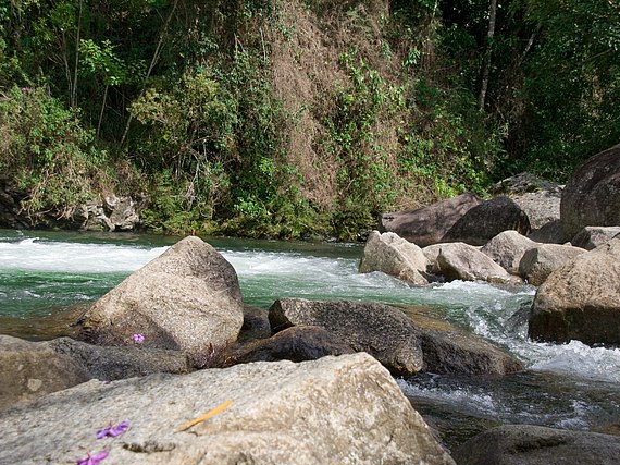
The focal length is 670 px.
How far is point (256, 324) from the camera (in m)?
5.707
